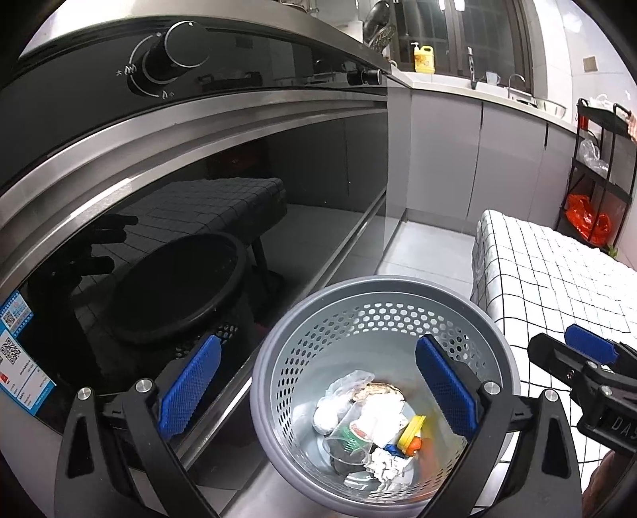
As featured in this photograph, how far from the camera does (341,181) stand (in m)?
0.43

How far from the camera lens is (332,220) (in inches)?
17.41

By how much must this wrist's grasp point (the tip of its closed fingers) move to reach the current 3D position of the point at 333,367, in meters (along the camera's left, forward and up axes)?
(-0.021, 0.218, -0.117)

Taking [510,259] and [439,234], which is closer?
[510,259]

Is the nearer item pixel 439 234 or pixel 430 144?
pixel 430 144

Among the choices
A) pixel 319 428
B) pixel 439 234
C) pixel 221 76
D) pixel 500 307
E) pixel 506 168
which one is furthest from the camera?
pixel 439 234

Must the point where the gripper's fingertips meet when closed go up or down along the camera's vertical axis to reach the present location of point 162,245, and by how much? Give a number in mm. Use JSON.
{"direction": "up", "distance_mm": 53}

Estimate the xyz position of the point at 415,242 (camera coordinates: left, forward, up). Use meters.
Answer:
(-0.483, 1.154, 0.124)

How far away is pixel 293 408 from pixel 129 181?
29.5 centimetres

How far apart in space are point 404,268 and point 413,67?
56.91 inches

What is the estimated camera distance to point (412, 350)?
1.095 ft

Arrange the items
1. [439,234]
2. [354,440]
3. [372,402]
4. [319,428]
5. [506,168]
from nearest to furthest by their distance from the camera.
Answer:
[354,440]
[319,428]
[372,402]
[506,168]
[439,234]

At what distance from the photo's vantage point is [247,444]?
1.049ft

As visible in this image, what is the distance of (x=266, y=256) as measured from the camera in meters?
0.30

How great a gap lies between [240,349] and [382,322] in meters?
0.20

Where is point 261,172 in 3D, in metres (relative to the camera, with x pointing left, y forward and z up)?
(0.063, 0.249, 0.103)

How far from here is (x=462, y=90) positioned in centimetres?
74.5

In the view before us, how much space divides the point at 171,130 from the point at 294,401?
0.31 m

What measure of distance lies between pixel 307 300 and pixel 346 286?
0.05 metres

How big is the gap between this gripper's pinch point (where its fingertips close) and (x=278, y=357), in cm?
12.9

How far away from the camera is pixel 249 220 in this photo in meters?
0.26

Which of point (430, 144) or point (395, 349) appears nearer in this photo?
point (395, 349)

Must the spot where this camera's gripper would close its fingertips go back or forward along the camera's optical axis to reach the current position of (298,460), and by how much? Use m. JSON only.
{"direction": "forward", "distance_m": 0.032}

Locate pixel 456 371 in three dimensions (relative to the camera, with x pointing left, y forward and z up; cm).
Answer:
(-5.4, 7.9, -4.1)

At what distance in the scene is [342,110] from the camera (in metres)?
0.37

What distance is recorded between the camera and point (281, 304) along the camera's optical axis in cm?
36.2

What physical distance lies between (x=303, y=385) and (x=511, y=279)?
0.35 meters
